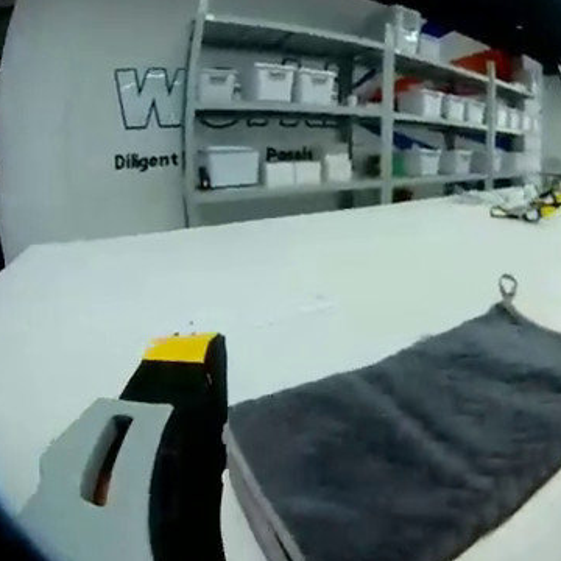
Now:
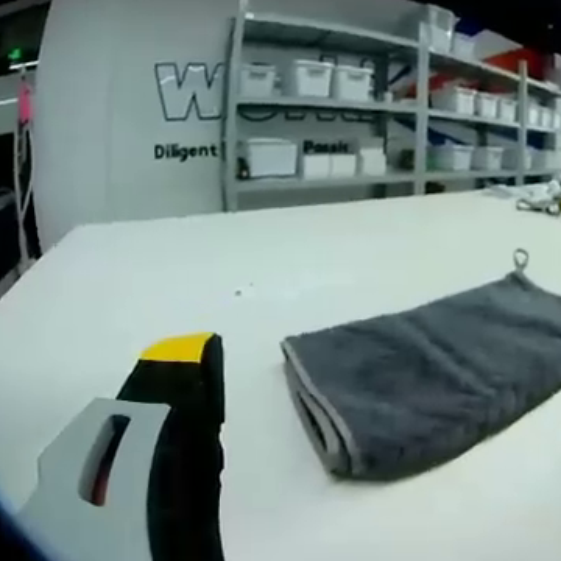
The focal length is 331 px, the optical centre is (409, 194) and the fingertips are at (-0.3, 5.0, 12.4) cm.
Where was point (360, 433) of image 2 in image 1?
[315, 556]
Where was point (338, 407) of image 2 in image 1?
[286, 518]
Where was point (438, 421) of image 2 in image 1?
[418, 529]
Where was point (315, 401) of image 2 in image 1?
[258, 505]
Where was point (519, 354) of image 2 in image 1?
[517, 421]
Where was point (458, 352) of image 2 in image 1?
[439, 425]
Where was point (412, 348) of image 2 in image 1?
[378, 421]
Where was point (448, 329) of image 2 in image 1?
[423, 391]
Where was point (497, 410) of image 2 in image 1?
[496, 506]
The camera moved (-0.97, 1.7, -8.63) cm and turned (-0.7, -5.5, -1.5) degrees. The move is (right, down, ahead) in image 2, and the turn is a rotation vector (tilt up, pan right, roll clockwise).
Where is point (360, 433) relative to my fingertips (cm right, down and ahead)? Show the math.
Match in image 1: (315, 556)
Lens distortion: too large to triangulate
Estimated depth: about 17.2 cm
Right of the camera: about -3.2 cm
Down from the camera: about 15.5 cm
From the fingertips = (right, down, depth) - fingertips = (-3.2, 15.5, 17.2) - (-0.3, 5.0, 12.4) = (-2.9, 10.5, 4.8) cm
If I closed now, would that point be between the fingertips? no
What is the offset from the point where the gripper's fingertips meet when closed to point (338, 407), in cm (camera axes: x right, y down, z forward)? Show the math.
Match in image 1: (286, 518)
Lens distortion: too large to triangulate
Estimated depth: about 19.8 cm
Right of the camera: about -5.1 cm
Down from the camera: about 15.3 cm
From the fingertips = (right, down, depth) - fingertips = (-5.1, 15.3, 19.8) - (-0.3, 5.0, 12.4) = (-4.8, 10.3, 7.4) cm
If I closed now, would that point be between the fingertips? no
